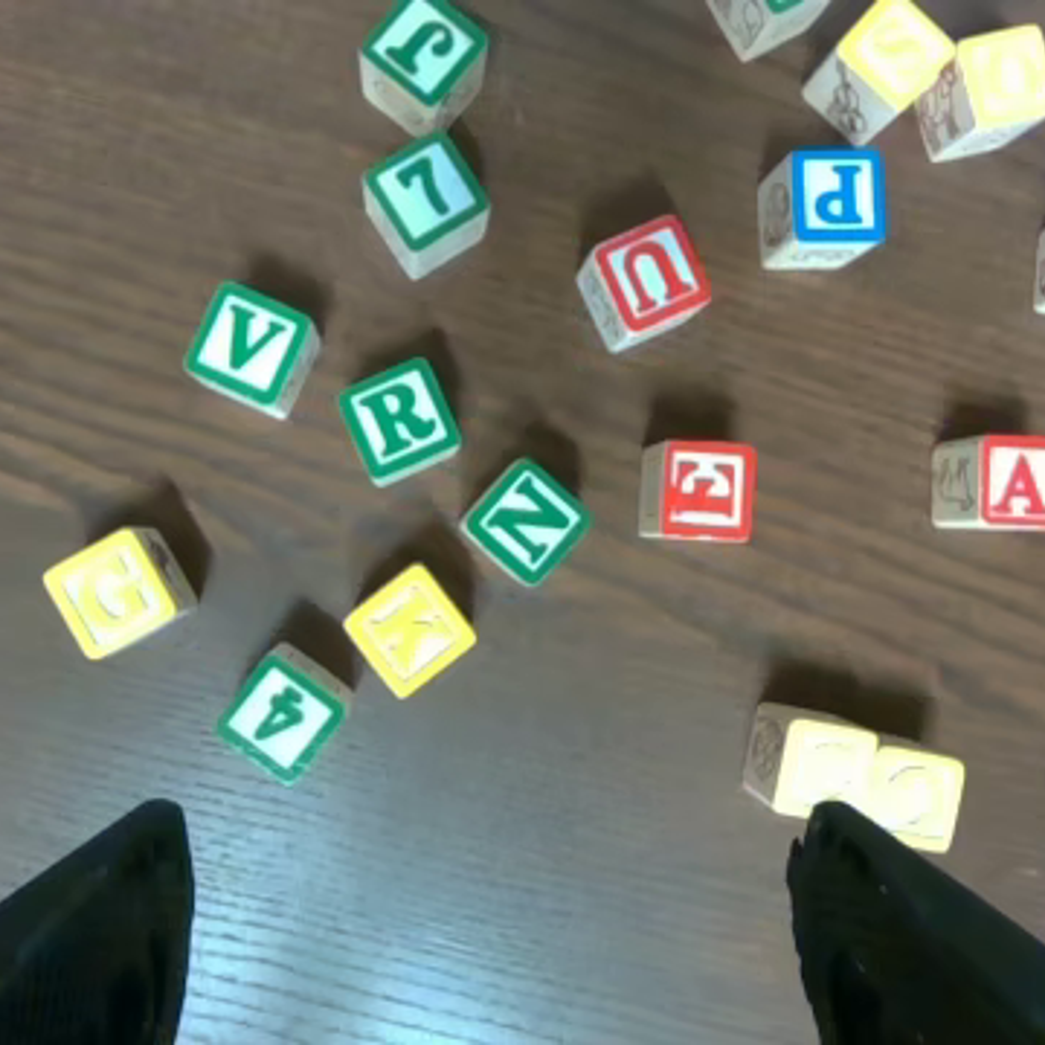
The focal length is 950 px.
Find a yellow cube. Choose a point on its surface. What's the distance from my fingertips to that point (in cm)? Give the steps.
Where the fingertips would meet: pixel (476, 857), depth ≈ 9.5 cm
Yellow cube: pixel (915, 799), depth ≈ 29.7 cm
Forward = object depth - fingertip depth = 29.7 - 9.5 = 20.2 cm
Right of the fingertips ≈ 13.7 cm
Down from the fingertips ≈ 5.4 cm
Straight-line distance = √(forward² + right² + down²) = √(20.2² + 13.7² + 5.4²) = 25.0 cm
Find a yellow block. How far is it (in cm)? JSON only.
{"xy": [1005, 59], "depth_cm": 30.4}
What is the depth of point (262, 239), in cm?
31.5
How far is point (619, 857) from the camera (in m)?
0.320
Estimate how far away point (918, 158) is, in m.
0.333
